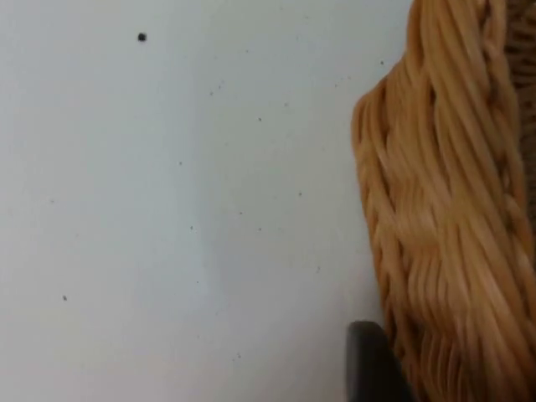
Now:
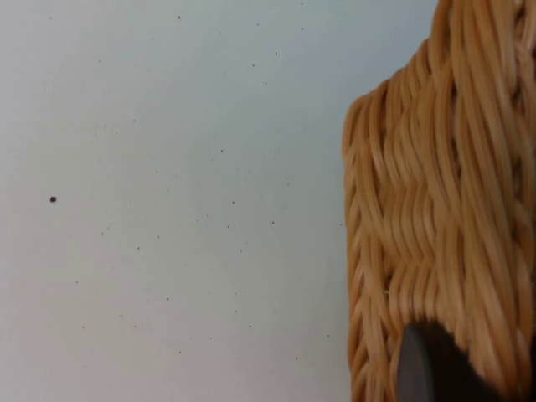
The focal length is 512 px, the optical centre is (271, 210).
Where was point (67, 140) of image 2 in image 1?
out of view
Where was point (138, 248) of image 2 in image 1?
[258, 119]
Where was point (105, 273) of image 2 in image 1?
[216, 153]
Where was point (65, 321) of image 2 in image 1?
[166, 217]
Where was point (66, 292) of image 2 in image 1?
[165, 177]
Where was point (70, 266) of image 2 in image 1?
[168, 140]
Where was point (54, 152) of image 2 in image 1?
out of view
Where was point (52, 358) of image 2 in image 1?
[150, 268]
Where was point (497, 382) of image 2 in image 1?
on the gripper
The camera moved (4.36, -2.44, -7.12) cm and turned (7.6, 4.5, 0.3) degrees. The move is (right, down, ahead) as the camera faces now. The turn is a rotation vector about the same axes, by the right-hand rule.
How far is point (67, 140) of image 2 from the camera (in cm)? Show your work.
In image 1: out of view, so can't triangulate
Depth by eye ≈ 23.1 cm
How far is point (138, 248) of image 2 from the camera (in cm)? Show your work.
In image 1: (258, 119)
Lens distortion: small
With the camera's turn undone = (258, 119) rotated by (-7.6, -4.5, -0.3) degrees = (218, 188)
Disparity in x = 218 - 138 = 80 px
Pixels from centre = 218 - 271 = -53 px
Depth = (focal length * move right - pixels from centre * move ahead) / disparity = (512 * 4.36 - (-53) * (-7.12)) / 80 = (2232.32 - 377.36) / 80 = 1854.96 / 80 = 23.2 cm
